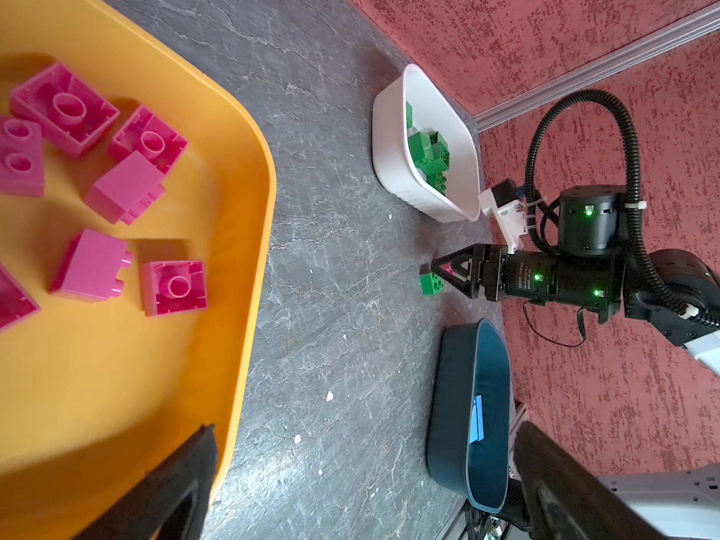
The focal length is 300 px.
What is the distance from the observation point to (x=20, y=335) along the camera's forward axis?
6.30 inches

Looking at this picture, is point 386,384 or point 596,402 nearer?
point 386,384

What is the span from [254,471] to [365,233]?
259mm

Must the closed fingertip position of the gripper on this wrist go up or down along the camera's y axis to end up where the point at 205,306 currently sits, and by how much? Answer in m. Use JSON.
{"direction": "up", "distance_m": 0.027}

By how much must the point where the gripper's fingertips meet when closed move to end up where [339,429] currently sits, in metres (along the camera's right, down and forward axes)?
(-0.023, 0.104, 0.224)

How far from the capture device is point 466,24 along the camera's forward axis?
52.5cm

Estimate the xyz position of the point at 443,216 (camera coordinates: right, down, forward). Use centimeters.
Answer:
(14.0, -8.4, 50.6)

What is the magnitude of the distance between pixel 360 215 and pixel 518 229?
0.204 meters

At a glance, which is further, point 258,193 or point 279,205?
point 279,205

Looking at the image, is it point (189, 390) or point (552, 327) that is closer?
point (189, 390)

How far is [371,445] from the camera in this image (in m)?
0.351

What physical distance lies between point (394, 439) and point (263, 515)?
0.596 ft

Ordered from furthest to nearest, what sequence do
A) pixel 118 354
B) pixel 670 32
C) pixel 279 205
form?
pixel 670 32
pixel 279 205
pixel 118 354

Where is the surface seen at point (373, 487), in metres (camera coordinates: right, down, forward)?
(0.015, 0.230, 0.344)

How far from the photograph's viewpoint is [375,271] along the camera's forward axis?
39.4cm

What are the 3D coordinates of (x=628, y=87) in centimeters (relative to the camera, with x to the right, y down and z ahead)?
(58.7, -37.3, 64.6)

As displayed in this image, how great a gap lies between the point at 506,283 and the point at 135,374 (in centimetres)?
37.6

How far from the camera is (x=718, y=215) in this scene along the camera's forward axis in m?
0.568

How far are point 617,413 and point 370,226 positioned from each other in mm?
731

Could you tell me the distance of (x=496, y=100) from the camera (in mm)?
764

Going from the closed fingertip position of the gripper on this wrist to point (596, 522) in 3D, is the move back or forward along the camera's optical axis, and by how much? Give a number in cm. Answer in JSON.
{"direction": "back", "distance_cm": 3.2}

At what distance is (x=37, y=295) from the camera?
16.6 cm

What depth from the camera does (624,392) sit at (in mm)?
670

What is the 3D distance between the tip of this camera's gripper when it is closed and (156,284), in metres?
0.173

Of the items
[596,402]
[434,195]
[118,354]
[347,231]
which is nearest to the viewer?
[118,354]

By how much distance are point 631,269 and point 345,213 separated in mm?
301

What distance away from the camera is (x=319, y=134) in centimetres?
34.8
